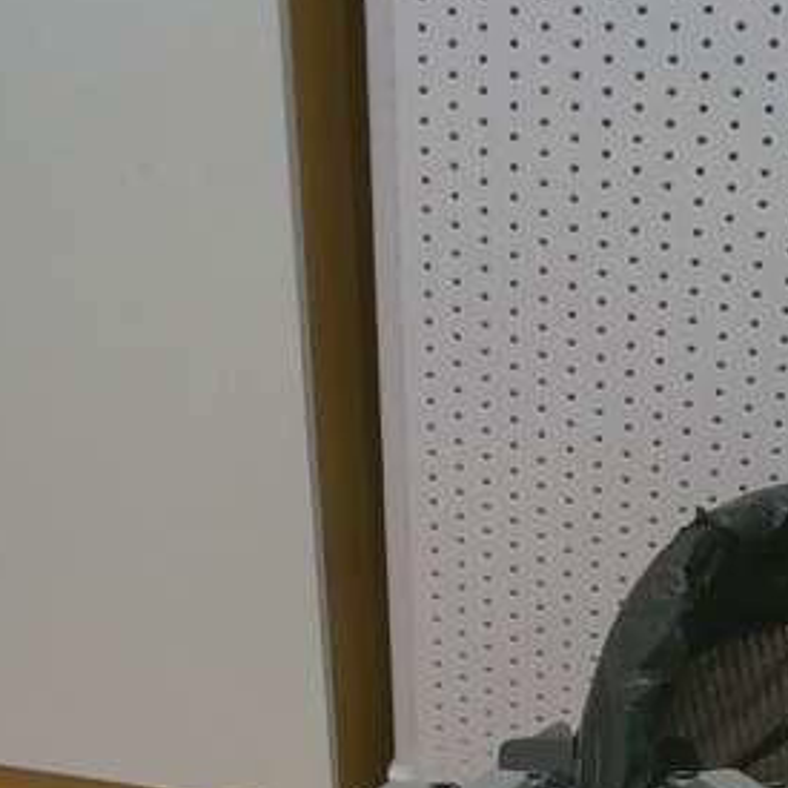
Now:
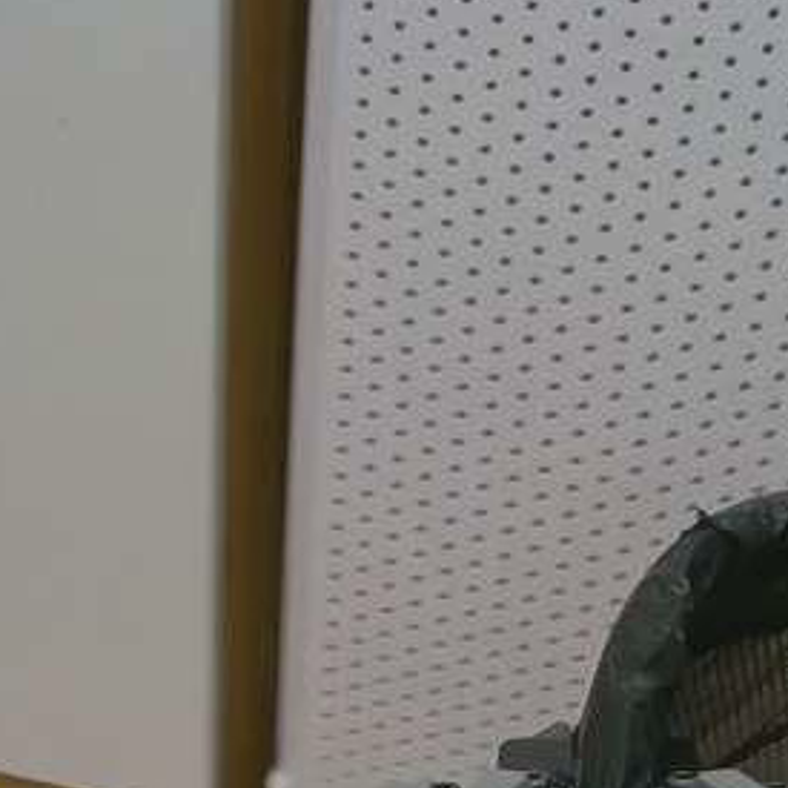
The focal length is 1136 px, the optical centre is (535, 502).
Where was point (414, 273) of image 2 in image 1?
[485, 276]
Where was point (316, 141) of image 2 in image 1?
[382, 161]
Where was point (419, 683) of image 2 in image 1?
[523, 668]
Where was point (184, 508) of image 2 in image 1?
[287, 520]
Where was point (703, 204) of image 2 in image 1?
[757, 183]
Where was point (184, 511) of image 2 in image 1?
[287, 523]
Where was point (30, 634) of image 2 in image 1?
[152, 652]
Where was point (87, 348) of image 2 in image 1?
[184, 377]
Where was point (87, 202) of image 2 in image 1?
[173, 240]
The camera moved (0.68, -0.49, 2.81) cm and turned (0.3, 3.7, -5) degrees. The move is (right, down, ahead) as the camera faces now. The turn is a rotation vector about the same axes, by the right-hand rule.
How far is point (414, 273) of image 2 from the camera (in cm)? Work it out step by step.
Match in image 1: (485, 276)
Lens distortion: small
Without the rotation = (485, 276) rotated by (-0.3, -3.7, 5) degrees = (431, 274)
Shift in x = 431 - 414 = 17 px
Pixels from centre = 431 - 535 = -104 px
Depth = (focal length · move right - pixels from centre · move ahead) / shift = (1136 · 0.68 - (-104) · 2.81) / 17 = (772.48 - (-292.24)) / 17 = 1064.72 / 17 = 62.6 cm
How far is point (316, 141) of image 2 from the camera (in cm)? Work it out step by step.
Match in image 1: (382, 161)
Lens distortion: small
Without the rotation = (382, 161) rotated by (-0.3, -3.7, 5) degrees = (337, 149)
Shift in x = 337 - 316 = 21 px
Pixels from centre = 337 - 535 = -198 px
Depth = (focal length · move right - pixels from centre · move ahead) / shift = (1136 · 0.68 - (-198) · 2.81) / 21 = (772.48 - (-556.38)) / 21 = 1328.86 / 21 = 63.3 cm
